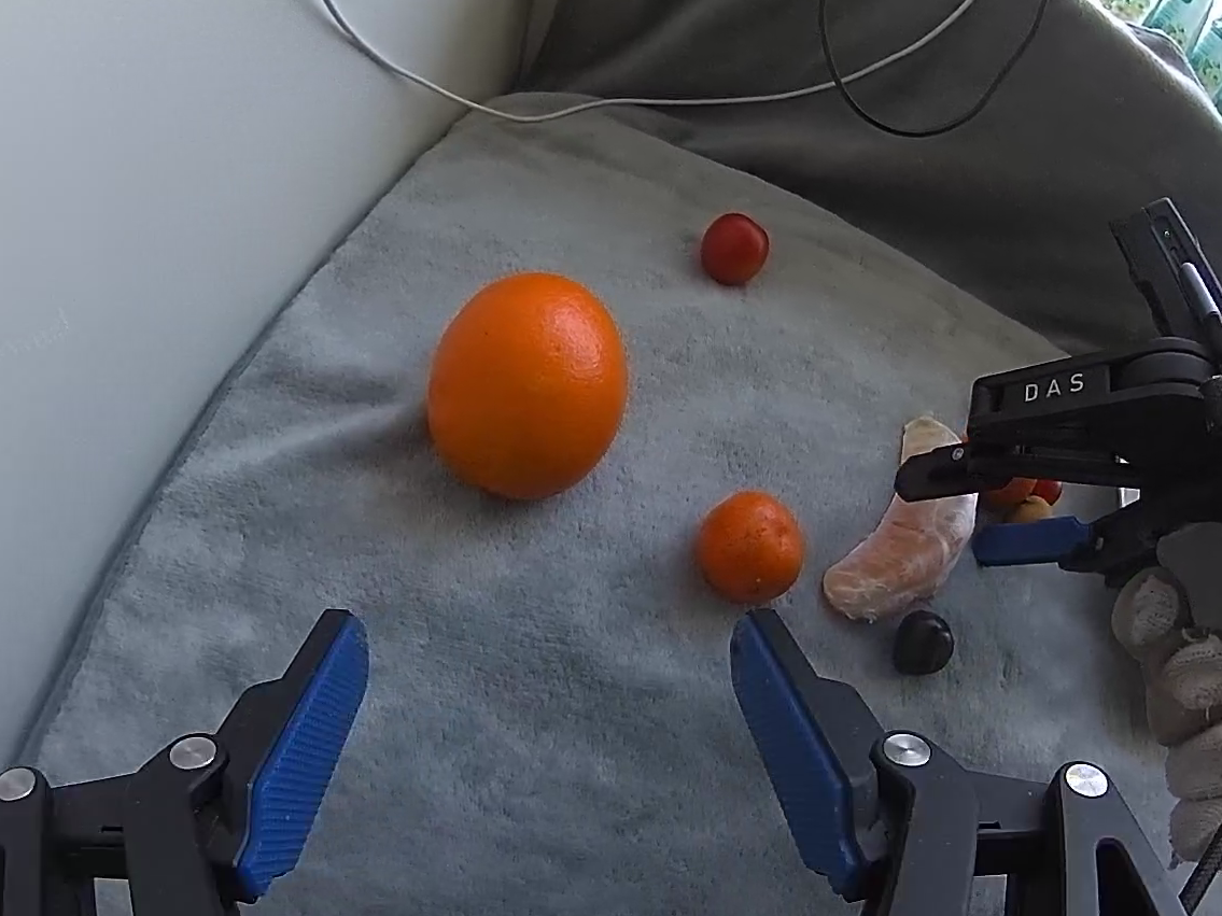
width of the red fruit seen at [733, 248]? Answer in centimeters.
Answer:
about 3.1 cm
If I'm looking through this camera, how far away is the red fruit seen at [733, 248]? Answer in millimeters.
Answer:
about 281 mm
